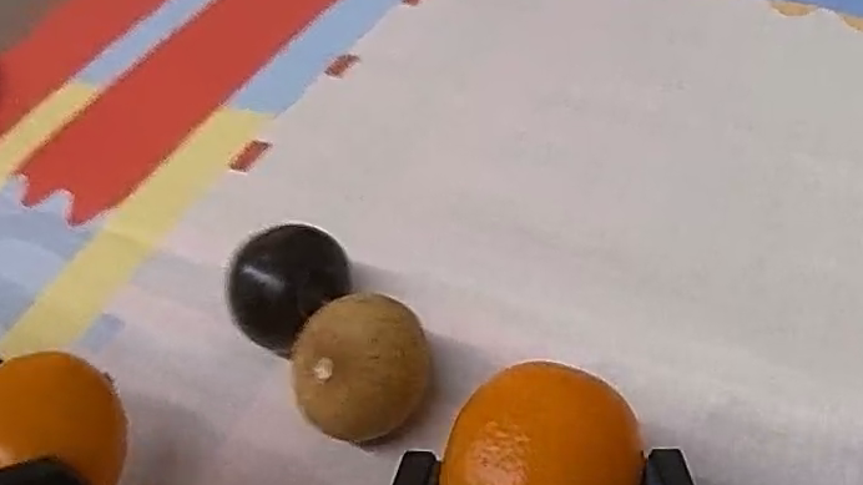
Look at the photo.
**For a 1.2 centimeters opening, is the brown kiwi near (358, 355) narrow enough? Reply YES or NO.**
NO

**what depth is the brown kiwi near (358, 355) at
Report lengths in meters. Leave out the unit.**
0.133

